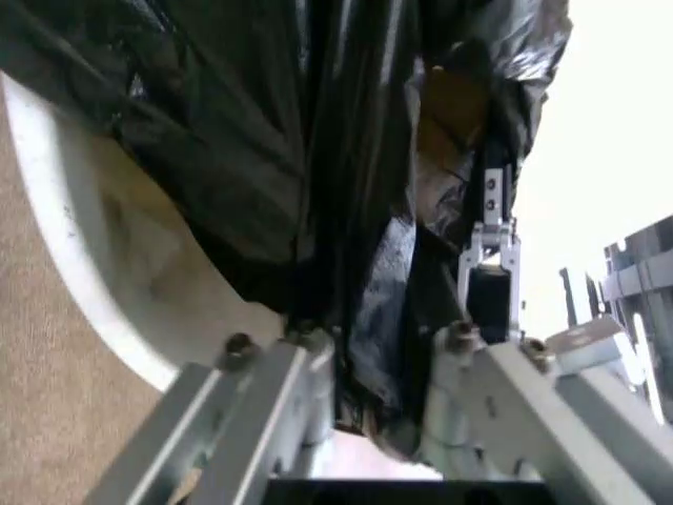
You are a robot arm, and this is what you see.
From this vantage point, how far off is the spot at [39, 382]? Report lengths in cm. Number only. 42.0
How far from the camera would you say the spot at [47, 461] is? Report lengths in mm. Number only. 418
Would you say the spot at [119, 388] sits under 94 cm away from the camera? Yep.
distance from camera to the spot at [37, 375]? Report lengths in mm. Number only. 420
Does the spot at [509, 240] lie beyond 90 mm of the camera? Yep.
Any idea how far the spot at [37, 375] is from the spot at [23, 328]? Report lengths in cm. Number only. 4.6
